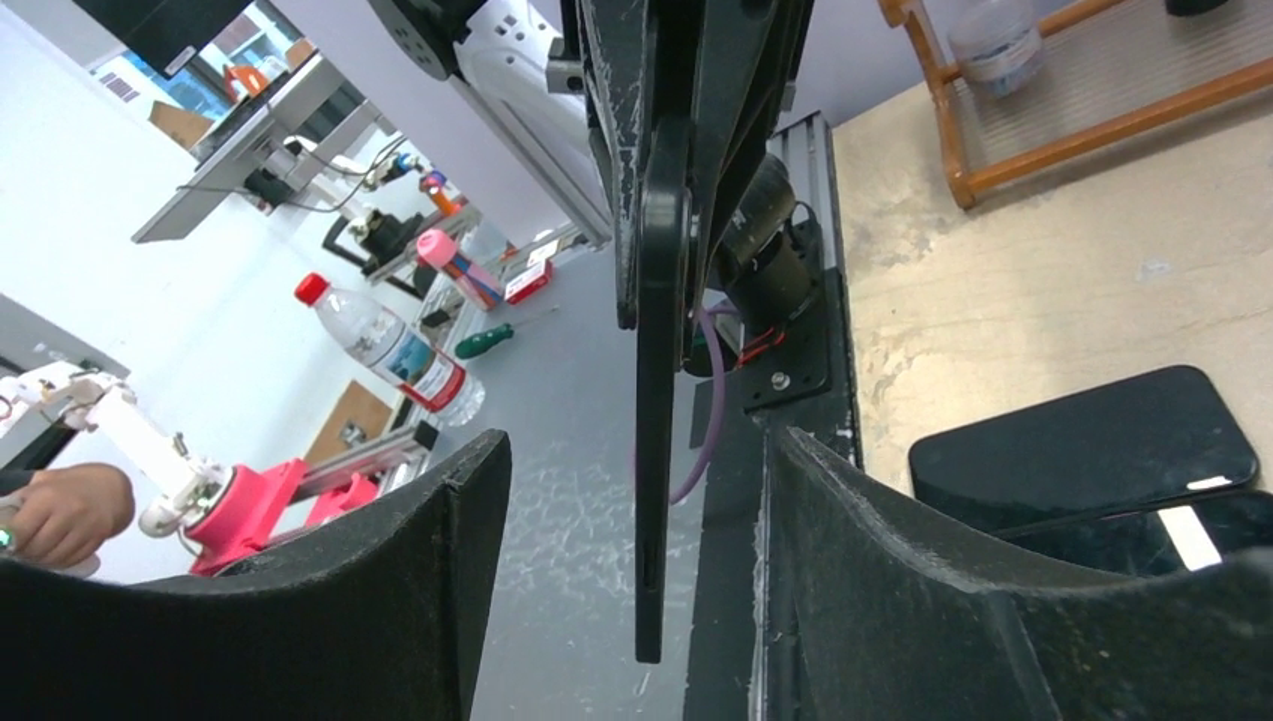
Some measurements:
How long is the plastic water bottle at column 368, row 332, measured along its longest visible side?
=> 0.230 m.
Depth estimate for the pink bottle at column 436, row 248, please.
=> 0.829 m.
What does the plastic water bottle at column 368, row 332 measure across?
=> 0.059 m.
